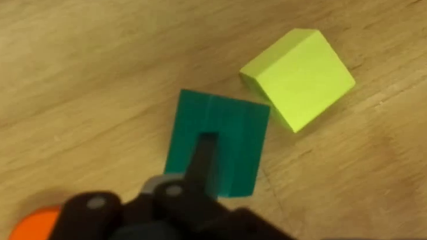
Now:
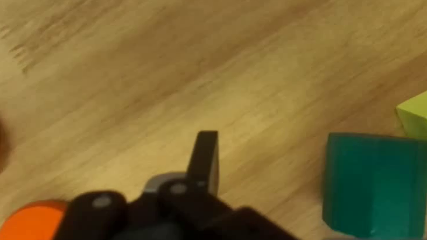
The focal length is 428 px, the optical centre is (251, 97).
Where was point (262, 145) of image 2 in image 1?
[117, 59]
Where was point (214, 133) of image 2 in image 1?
moved
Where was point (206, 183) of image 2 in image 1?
on the gripper
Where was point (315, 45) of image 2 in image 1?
out of view
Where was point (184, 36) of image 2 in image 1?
out of view
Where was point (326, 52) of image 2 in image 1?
out of view
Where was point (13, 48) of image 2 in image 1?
out of view
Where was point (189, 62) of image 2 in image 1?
out of view
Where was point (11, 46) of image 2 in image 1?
out of view
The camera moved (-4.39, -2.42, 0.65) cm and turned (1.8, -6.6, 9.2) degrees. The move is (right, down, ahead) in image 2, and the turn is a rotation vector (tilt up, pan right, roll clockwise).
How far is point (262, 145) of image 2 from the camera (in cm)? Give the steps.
Same point in image 1: (117, 59)
Lens distortion: small
Corrected for the turn = (117, 59) rotated by (-1.8, 6.6, -9.2) degrees = (166, 91)
Shift in x = 166 - 262 = -96 px
Pixels from centre = 166 - 251 = -85 px
Depth = (focal length * move right - pixels from centre * move ahead) / shift = (428 * (-4.39) - (-85) * 0.65) / (-96) = (-1878.92 - (-55.25)) / (-96) = -1823.67 / (-96) = 19.0 cm
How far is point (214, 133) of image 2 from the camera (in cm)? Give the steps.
Same point in image 1: it moved, so can't triangulate
Depth: about 15.0 cm
